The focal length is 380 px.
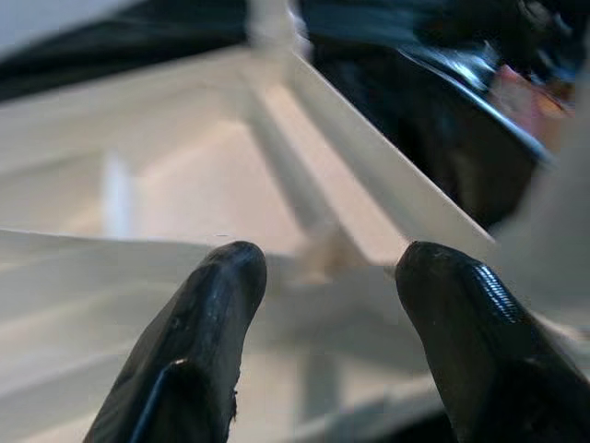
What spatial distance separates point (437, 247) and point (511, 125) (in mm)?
186

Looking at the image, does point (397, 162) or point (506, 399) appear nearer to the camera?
point (506, 399)

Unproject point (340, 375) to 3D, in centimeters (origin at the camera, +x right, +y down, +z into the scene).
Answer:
(1.5, 5.7, 13.9)

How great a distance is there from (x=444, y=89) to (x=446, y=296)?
8.92 inches

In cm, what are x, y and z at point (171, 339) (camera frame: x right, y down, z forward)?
(-2.1, 2.0, 6.1)

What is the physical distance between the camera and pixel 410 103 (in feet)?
0.88

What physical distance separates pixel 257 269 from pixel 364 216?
0.09m

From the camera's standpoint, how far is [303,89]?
267 mm

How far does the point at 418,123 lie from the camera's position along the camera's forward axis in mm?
252

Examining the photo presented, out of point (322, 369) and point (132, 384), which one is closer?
point (132, 384)

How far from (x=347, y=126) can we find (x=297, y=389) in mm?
150

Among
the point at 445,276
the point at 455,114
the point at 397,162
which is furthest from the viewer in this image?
the point at 455,114

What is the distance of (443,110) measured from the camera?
252 millimetres

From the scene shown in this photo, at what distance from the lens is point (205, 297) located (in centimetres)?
6.9

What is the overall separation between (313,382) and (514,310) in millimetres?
91

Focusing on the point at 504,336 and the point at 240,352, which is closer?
the point at 504,336

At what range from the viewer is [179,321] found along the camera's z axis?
64 mm

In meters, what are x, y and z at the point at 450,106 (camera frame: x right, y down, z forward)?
(0.101, -0.077, 0.252)

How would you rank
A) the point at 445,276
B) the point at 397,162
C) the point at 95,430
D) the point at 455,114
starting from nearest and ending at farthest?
the point at 95,430, the point at 445,276, the point at 397,162, the point at 455,114

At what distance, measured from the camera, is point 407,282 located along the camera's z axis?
0.326 ft

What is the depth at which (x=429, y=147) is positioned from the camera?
23.3 cm

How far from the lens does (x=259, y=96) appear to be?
10.77 inches

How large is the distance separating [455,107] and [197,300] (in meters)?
0.24
